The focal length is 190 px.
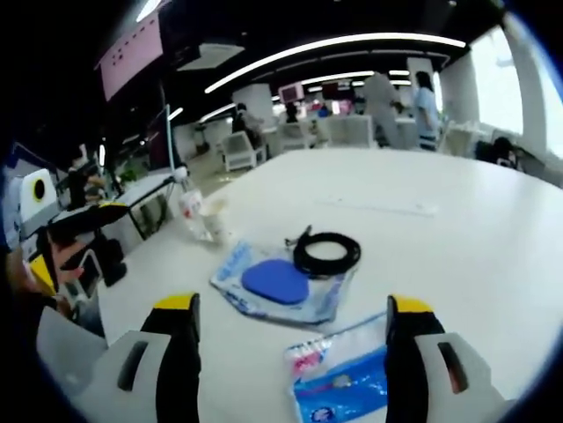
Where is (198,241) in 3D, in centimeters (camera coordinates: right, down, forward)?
(-22.5, 6.5, 41.6)

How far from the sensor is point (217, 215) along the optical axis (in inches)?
13.47

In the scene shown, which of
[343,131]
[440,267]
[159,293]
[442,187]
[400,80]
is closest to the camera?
[440,267]

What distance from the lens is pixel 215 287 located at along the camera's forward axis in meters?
0.281

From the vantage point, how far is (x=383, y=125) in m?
2.104

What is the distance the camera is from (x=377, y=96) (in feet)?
6.286

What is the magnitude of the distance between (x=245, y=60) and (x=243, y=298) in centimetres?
503.5

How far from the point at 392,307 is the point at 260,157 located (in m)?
2.900

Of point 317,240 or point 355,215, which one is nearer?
point 317,240

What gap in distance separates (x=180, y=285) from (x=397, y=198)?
1.696ft

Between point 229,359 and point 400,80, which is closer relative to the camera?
point 229,359

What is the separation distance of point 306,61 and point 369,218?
5662 millimetres

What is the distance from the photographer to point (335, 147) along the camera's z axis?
1.770 m

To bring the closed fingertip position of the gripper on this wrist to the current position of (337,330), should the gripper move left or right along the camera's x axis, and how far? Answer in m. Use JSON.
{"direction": "right", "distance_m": 0.045}

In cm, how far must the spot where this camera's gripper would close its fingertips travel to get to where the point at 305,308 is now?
10.6

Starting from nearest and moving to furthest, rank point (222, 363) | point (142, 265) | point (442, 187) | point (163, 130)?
point (222, 363) → point (142, 265) → point (442, 187) → point (163, 130)

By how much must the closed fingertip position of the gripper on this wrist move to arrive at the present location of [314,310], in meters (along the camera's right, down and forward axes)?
(0.018, 0.060, 0.077)

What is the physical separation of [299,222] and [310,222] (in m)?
0.024

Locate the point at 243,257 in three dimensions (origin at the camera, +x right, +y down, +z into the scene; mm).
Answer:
(-84, 76, 323)

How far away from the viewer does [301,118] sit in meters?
2.505

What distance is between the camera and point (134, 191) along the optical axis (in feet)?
1.797

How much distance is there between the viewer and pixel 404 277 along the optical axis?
22.5cm

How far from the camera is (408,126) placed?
2169 mm

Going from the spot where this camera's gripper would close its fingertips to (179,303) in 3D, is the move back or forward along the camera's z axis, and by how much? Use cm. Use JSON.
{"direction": "back", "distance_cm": 4.6}

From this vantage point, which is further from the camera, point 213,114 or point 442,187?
point 213,114

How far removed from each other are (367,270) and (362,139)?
1720 mm

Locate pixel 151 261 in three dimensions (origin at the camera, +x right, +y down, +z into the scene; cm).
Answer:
(-35.7, 11.8, 37.4)
